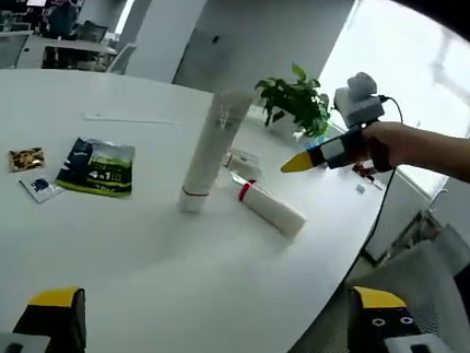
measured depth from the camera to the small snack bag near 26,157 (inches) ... 10.7
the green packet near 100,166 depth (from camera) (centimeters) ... 33.7
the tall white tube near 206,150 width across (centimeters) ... 4.0
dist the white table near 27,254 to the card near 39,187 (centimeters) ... 11.1
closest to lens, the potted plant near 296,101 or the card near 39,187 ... card
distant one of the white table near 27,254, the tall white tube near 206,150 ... tall white tube
